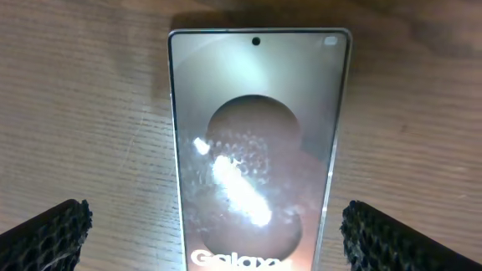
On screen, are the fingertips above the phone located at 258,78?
no
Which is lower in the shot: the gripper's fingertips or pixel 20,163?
the gripper's fingertips
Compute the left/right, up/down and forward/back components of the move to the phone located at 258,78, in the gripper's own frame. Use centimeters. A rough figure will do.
right 2, up 4, forward 5
